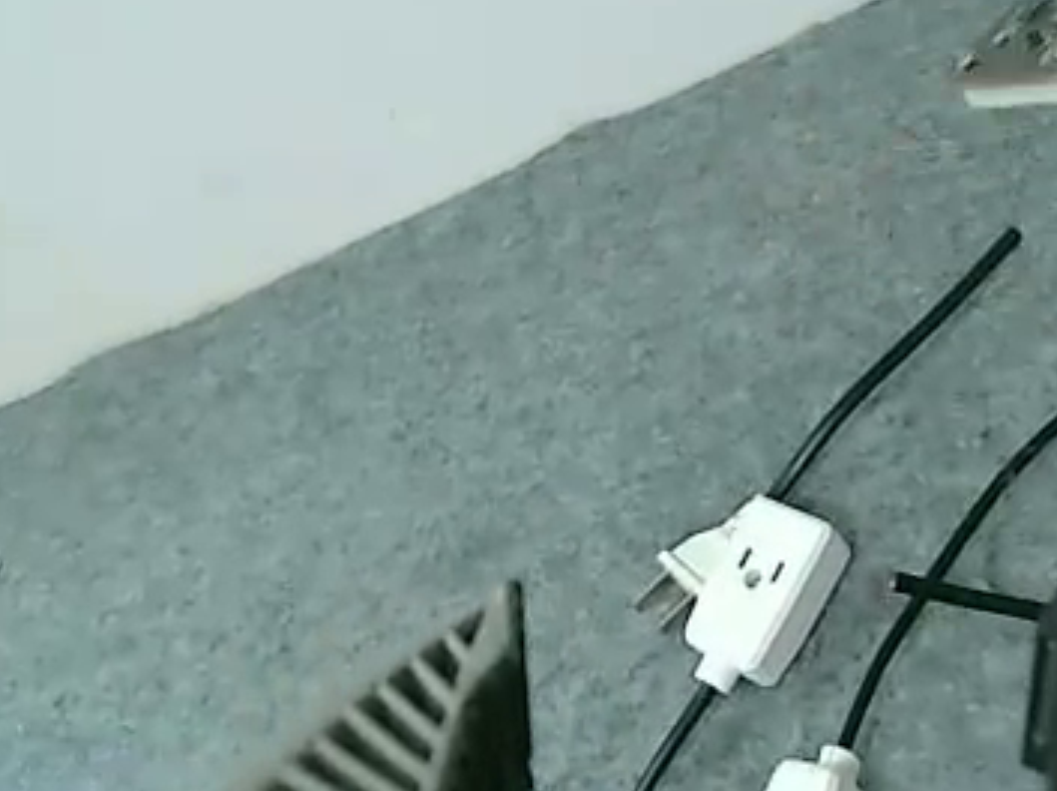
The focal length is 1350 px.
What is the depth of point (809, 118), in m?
0.533
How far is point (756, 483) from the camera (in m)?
0.440
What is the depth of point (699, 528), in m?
0.439
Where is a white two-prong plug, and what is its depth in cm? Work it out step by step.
Pixel: (759, 576)
Endpoints: (698, 657), (787, 504)
Size in pixels = √((787 - 698)² + (657 - 504)²) = 177 px
Actual size ≈ 5.2 cm
Depth = focal length · actual size / size in pixels = 1350 · 5.2 / 177 = 39.7 cm
